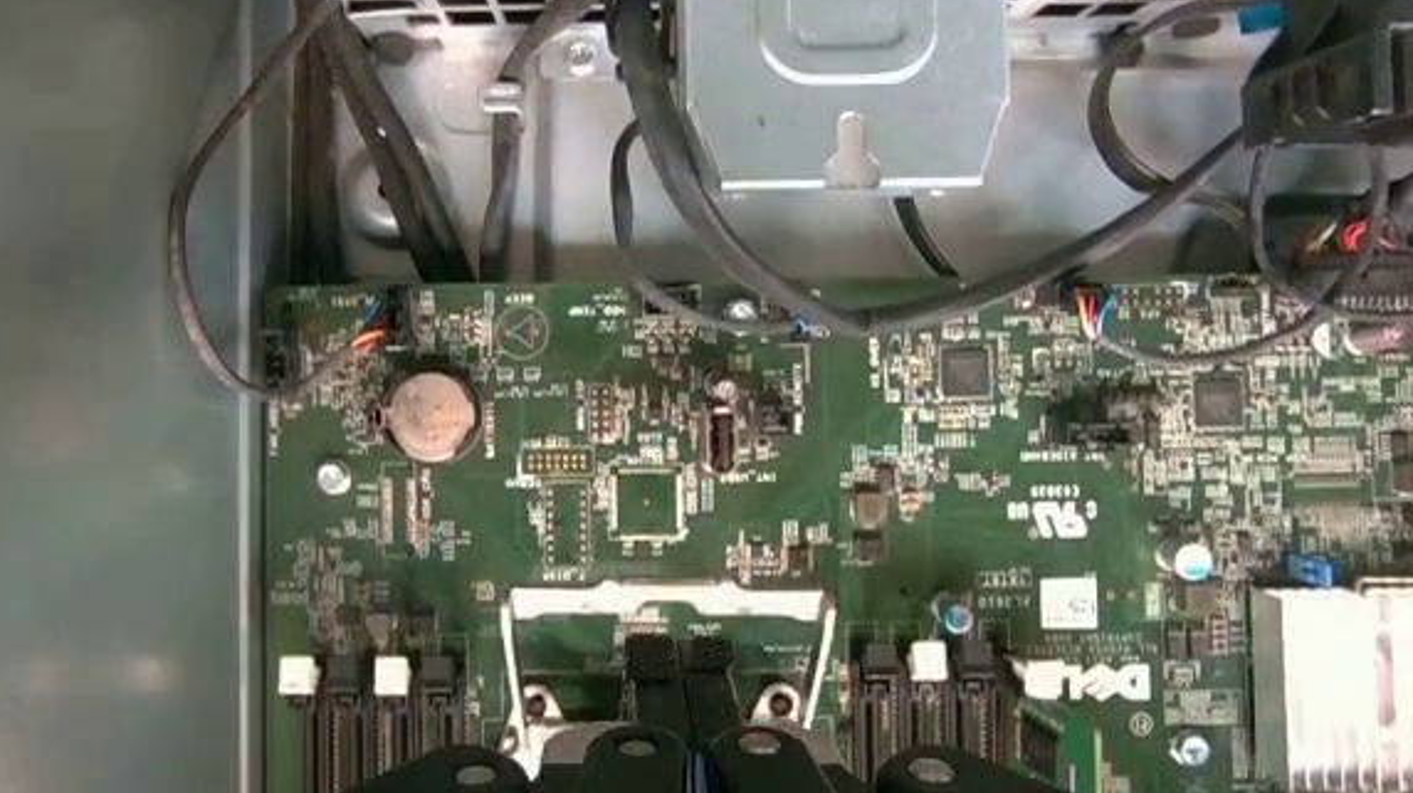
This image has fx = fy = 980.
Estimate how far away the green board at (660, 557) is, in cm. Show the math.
Real size: about 22.6 cm
Opposite edges: (266, 536), (1248, 589)
Apparent size = sqrt((1248 - 266)^2 + (589 - 536)^2) = 983 px
Depth = focal length * real size / apparent size = 980 * 22.6 / 983 = 22.5 cm
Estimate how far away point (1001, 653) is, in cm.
21.8
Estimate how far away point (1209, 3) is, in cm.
21.3
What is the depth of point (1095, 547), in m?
0.223
